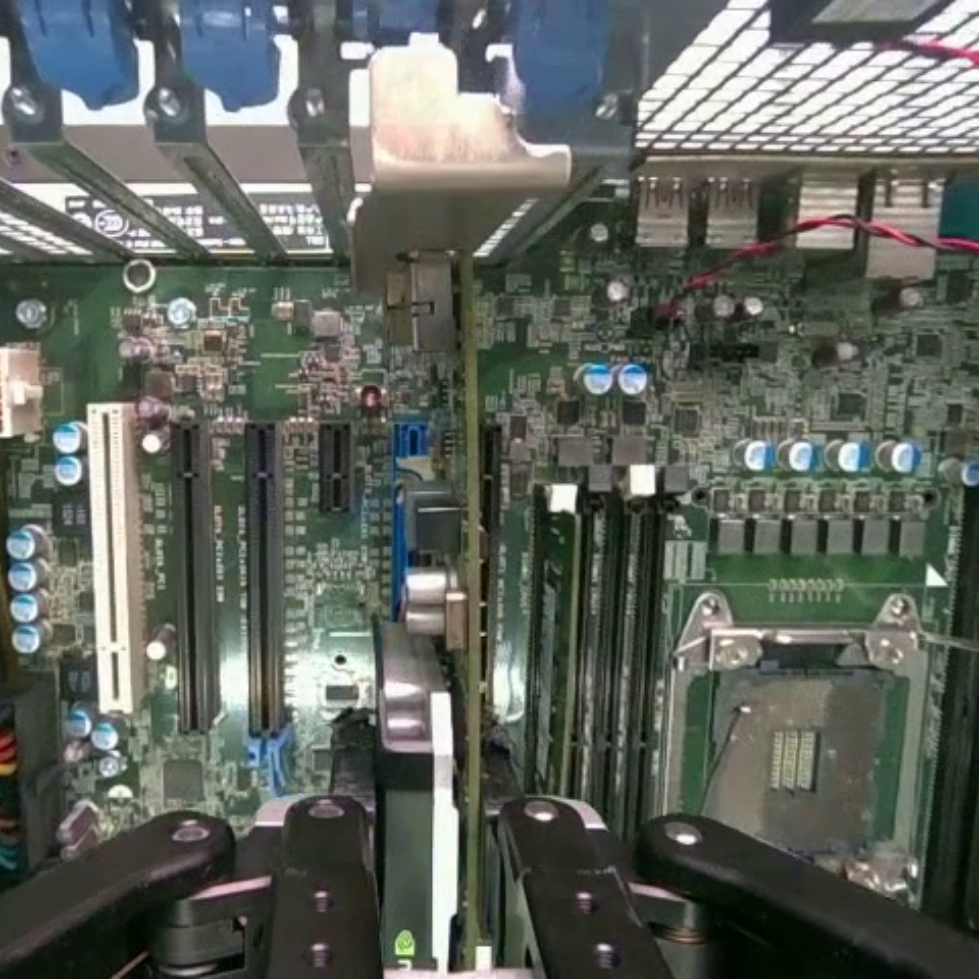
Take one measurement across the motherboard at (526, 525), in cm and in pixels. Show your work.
True size ≈ 27.4 cm
Edges: (9, 485), (957, 560)
Size in the image = √((957 − 9)² + (560 − 485)²) = 951 px
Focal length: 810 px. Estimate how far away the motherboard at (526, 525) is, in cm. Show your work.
Depth = focal length × true size ÷ size in the image = 810 × 27.4 ÷ 951 = 23.3 cm
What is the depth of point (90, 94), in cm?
10.5
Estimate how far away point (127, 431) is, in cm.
21.7
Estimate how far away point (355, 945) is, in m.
0.077
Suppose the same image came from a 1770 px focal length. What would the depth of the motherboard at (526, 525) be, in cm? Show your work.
Depth = focal length × true size ÷ size in the image = 1770 × 27.4 ÷ 951 = 51.0 cm
